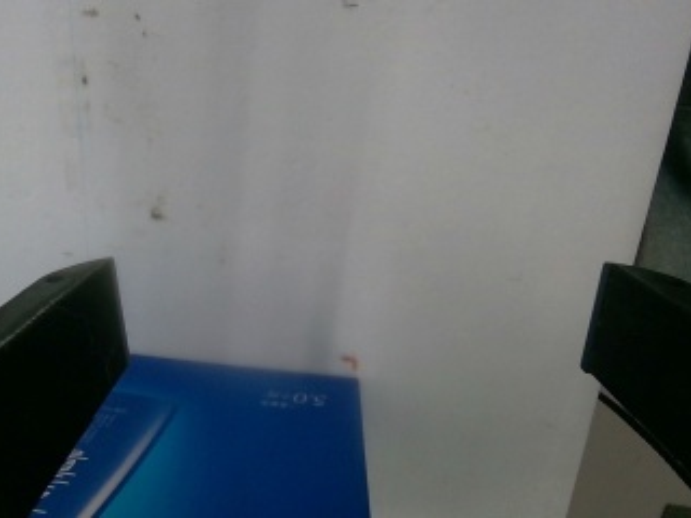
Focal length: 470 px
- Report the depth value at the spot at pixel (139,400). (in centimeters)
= 22.4
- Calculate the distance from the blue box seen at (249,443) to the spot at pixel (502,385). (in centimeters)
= 15.3
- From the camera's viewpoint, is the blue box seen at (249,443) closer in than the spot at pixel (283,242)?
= yes
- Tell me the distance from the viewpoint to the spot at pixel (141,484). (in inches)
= 6.8
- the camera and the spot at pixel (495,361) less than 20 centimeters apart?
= no
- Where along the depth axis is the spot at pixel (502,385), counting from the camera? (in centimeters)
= 28.0
